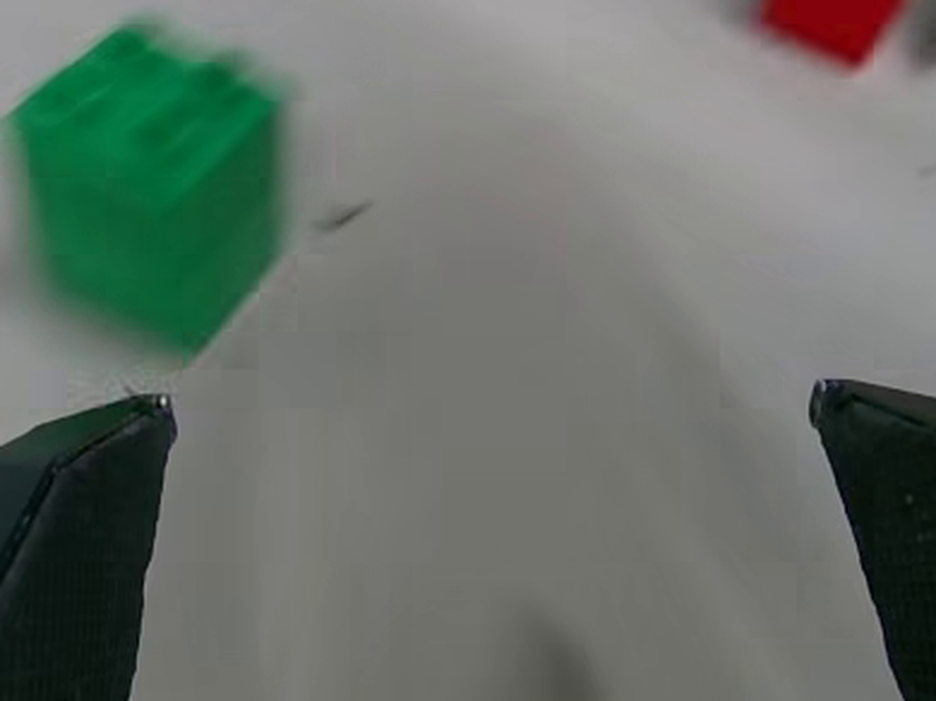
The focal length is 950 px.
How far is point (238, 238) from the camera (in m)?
0.166
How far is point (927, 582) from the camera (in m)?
0.081
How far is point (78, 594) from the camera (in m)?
0.075
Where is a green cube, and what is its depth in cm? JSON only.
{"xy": [154, 140], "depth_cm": 14.5}
